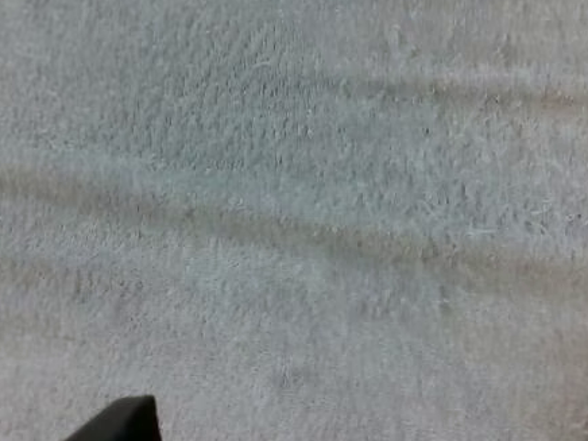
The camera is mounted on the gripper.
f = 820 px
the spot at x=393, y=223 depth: 0.295 m.
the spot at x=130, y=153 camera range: 0.359 m.
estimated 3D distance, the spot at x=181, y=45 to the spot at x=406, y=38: 0.103 m.
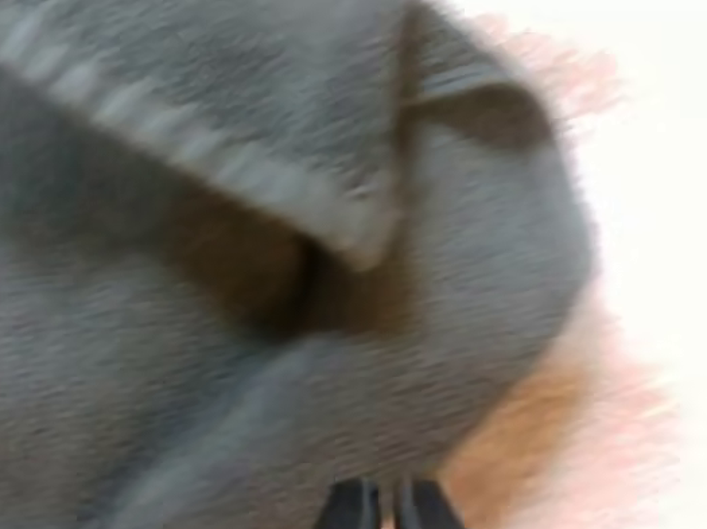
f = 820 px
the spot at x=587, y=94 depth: 0.229 m.
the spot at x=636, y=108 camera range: 0.232 m.
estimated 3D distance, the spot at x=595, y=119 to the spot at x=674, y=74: 0.028 m.
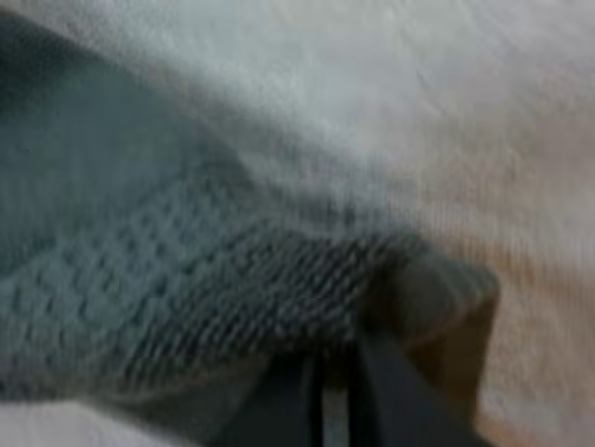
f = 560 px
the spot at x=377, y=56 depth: 0.216 m.
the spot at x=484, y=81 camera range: 0.207 m.
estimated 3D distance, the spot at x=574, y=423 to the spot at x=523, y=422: 0.017 m.
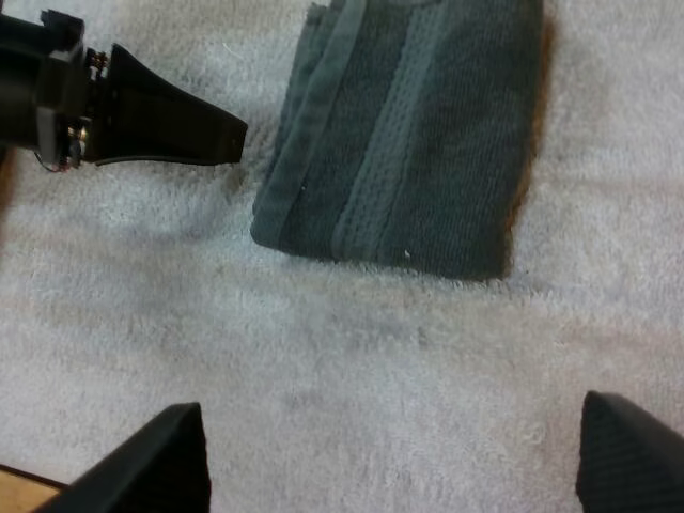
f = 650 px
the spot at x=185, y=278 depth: 0.369 m.
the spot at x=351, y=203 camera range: 0.304 m.
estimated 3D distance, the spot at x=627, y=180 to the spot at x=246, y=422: 0.208 m.
